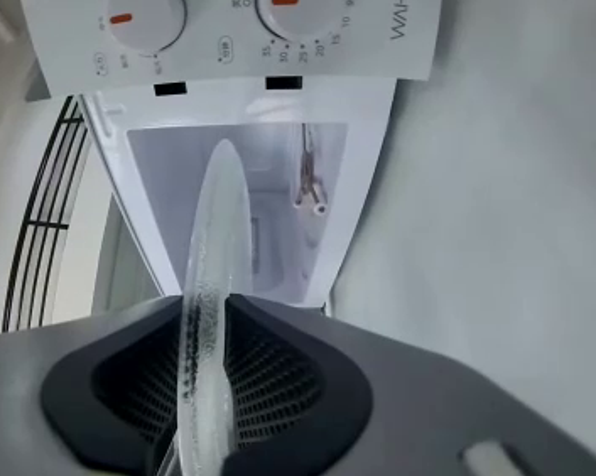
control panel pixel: (237, 7)
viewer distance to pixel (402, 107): 20.6 cm
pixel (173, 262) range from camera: 28.3 cm
